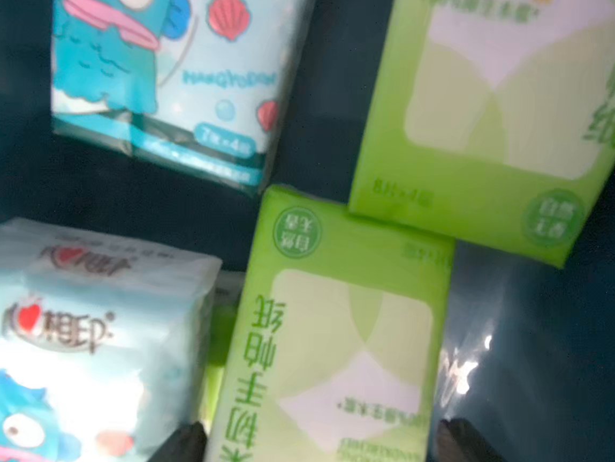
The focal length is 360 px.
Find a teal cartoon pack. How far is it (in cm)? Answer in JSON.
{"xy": [180, 19], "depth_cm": 7.4}
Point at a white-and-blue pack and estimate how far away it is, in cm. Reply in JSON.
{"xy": [76, 313], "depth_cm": 7.2}
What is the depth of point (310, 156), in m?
0.110
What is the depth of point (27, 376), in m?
0.076
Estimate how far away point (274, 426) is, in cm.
7.9
